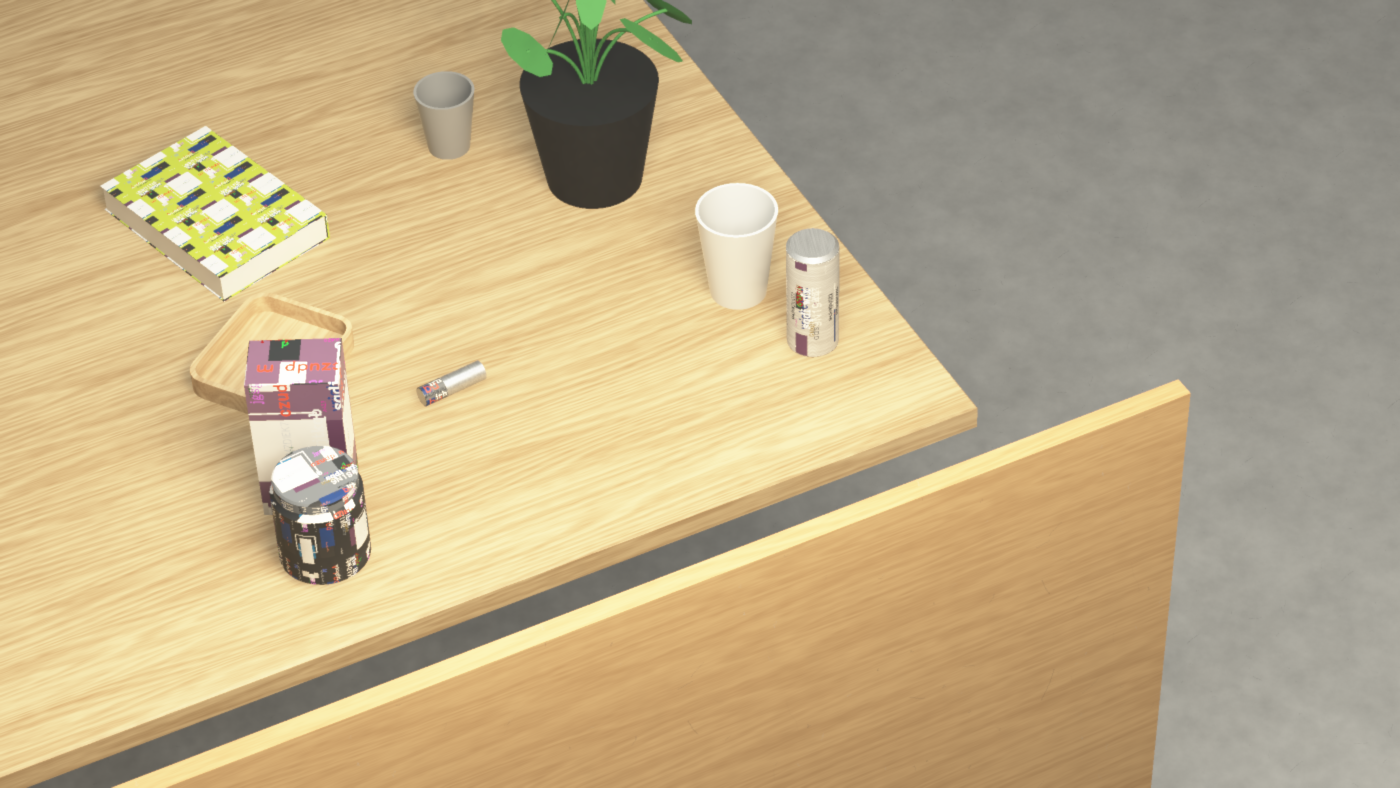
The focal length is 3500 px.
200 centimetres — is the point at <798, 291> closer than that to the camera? No.
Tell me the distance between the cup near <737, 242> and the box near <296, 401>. 50 centimetres.
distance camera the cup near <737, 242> 352 centimetres.
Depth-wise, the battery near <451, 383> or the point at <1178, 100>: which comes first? The battery near <451, 383>.
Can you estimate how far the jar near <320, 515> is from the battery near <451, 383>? 29 centimetres.
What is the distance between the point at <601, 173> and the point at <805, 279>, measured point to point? 32 centimetres.
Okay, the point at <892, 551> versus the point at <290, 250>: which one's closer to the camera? The point at <892, 551>.
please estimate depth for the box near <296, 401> 329 centimetres.
